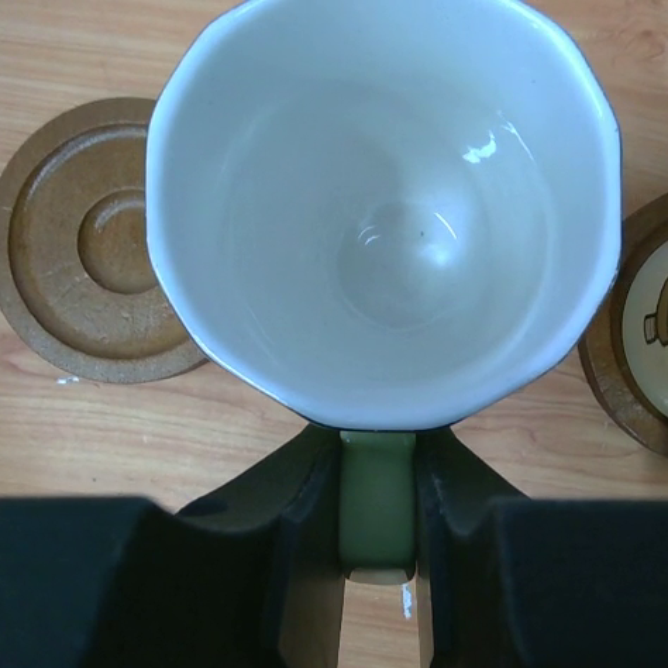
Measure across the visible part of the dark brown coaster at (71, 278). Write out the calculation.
Physical size ≈ 10.3 cm
Edges: (56, 118), (108, 380)
Size in the image = √((108 − 56)² + (380 − 118)²) = 267 px
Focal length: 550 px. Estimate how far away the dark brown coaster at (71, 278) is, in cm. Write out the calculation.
Depth = focal length × physical size ÷ size in the image = 550 × 10.3 ÷ 267 = 21.2 cm
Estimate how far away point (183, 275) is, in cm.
9.2
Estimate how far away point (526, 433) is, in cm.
21.2
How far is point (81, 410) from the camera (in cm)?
21.6
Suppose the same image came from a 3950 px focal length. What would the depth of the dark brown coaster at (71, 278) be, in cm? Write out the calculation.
Depth = focal length × physical size ÷ size in the image = 3950 × 10.3 ÷ 267 = 152.4 cm
